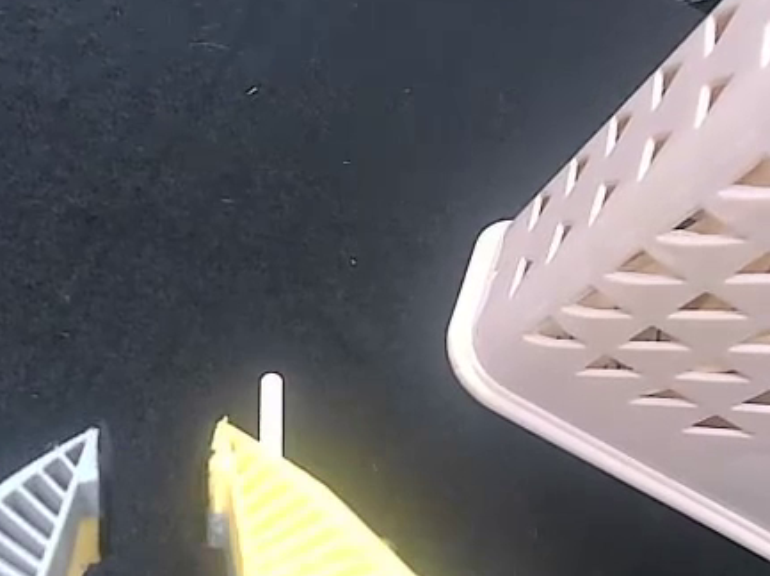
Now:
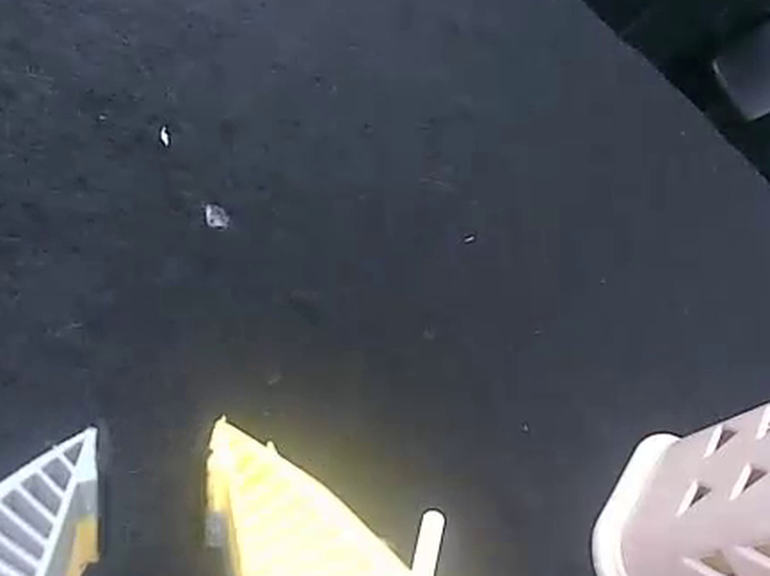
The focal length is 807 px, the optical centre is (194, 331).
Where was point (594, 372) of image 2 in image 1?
[413, 183]
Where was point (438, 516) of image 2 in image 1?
[275, 378]
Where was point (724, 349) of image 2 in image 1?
[546, 118]
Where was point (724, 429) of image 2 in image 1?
[543, 197]
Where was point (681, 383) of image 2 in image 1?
[507, 165]
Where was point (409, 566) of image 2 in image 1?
[257, 435]
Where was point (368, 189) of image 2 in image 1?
[128, 72]
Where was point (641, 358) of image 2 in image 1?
[459, 154]
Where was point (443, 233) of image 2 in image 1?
[221, 94]
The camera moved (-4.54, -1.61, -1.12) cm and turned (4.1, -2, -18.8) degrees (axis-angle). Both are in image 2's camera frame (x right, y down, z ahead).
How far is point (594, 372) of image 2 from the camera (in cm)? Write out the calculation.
In image 1: (413, 183)
Lens distortion: small
Corrected for the turn = (413, 183) rotated by (-4.1, 2, 18.8) degrees = (468, 323)
Shift in x = 468 − 594 = -126 px
Pixels from centre = 468 − 194 = 274 px
Depth = (focal length × move right − pixels from centre × move ahead) / shift = (807 × (-4.54) − 274 × (-1.12)) / (-126) = (-3663.78 − (-306.88)) / (-126) = -3356.9 / (-126) = 26.6 cm
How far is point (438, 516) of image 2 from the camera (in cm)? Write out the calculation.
In image 1: (275, 378)
Lens distortion: small
Corrected for the turn = (275, 378) rotated by (-4.1, 2, 18.8) degrees = (275, 464)
Shift in x = 275 − 438 = -163 px
Pixels from centre = 275 − 194 = 81 px
Depth = (focal length × move right − pixels from centre × move ahead) / shift = (807 × (-4.54) − 81 × (-1.12)) / (-163) = (-3663.78 − (-90.72)) / (-163) = -3573.06 / (-163) = 21.9 cm
